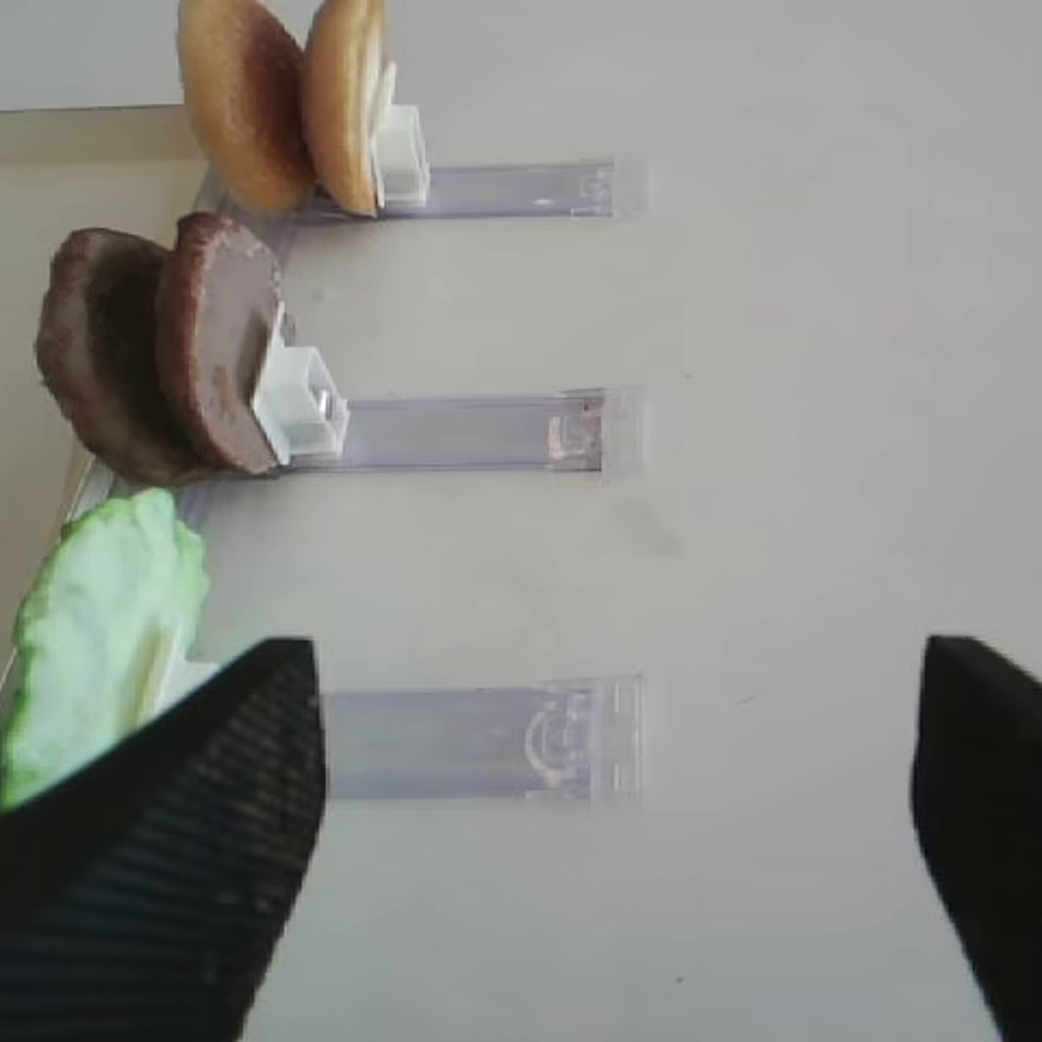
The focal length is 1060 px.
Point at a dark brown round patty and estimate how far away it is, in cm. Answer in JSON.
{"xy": [220, 281], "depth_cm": 35.1}
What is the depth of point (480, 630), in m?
0.359
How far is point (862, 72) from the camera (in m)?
0.547
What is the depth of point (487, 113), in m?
0.538
